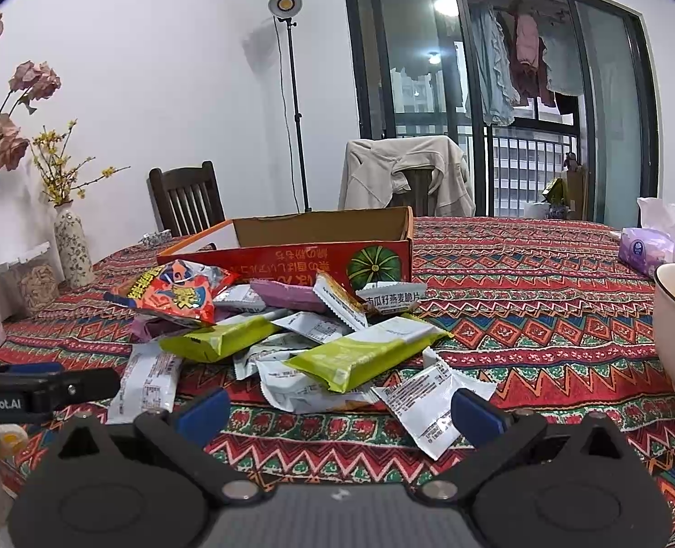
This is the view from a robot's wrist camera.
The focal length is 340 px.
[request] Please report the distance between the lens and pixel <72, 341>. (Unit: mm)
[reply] 351
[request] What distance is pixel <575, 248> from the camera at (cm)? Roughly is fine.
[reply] 52
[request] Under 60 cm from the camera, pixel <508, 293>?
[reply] yes
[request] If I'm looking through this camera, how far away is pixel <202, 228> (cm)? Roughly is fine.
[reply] 129
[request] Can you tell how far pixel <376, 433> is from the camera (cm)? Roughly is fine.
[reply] 19
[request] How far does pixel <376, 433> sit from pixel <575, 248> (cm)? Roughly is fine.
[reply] 56
